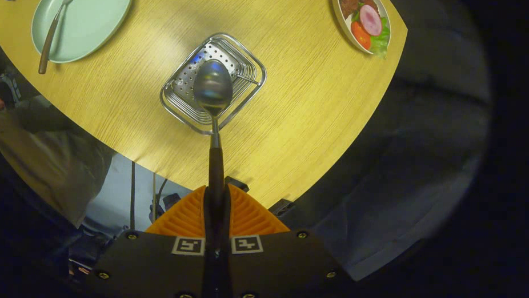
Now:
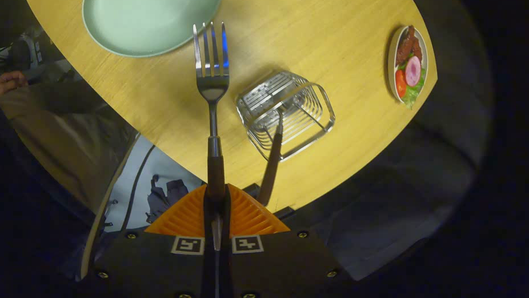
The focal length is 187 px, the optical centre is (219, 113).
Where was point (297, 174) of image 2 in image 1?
[275, 158]
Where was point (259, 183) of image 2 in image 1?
[234, 176]
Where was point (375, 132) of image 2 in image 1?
[353, 95]
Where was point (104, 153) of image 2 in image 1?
[74, 166]
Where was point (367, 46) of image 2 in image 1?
[304, 2]
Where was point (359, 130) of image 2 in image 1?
[331, 96]
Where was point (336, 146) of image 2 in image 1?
[311, 118]
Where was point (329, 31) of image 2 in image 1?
out of view
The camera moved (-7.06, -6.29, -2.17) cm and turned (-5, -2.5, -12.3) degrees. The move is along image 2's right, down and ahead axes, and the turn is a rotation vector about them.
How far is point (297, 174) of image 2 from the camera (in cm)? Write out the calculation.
In image 1: (275, 158)
Lens distortion: too large to triangulate
Depth by eye ≈ 38.9 cm
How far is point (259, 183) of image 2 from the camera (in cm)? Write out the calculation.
In image 1: (234, 176)
Lens distortion: too large to triangulate
Depth by eye ≈ 39.1 cm
